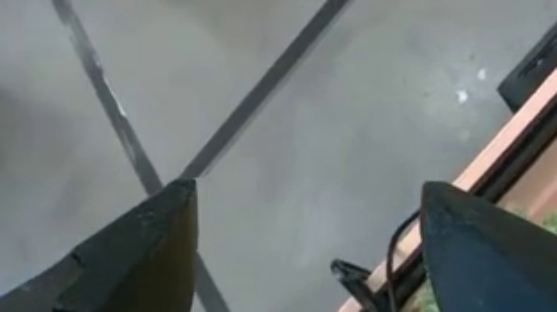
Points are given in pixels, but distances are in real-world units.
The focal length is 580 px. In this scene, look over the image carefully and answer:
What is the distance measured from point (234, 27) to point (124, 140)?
2.061 feet

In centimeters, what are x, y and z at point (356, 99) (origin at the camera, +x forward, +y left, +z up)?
(167.7, -22.3, 16.4)

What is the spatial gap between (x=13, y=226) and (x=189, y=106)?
1.081m

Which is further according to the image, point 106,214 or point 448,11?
point 106,214

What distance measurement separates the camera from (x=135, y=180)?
216.1cm

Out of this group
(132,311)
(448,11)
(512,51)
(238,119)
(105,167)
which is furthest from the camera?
(105,167)

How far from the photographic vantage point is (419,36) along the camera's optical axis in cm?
161.3

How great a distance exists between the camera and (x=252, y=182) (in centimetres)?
182.1

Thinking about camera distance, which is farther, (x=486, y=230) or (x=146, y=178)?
(x=146, y=178)

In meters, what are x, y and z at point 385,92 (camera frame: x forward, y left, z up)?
(1.624, -0.296, 0.179)

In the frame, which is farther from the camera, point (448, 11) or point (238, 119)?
point (238, 119)

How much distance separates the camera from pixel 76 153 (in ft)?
8.058

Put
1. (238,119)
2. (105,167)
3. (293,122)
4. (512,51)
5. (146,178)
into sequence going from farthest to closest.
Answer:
(105,167) > (146,178) > (238,119) > (293,122) > (512,51)

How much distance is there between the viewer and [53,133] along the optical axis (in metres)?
2.612

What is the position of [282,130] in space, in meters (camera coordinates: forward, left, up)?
(1.809, -0.012, 0.083)

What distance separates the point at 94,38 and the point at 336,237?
5.456 ft

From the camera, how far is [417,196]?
1473 mm

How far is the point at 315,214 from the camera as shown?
1.643 meters

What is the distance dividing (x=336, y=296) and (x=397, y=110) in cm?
51.6

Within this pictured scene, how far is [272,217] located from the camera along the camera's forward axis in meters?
1.731

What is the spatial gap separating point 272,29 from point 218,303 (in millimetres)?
909

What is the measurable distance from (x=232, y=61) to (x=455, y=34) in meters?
0.809

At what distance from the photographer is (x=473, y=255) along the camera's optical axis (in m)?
0.087
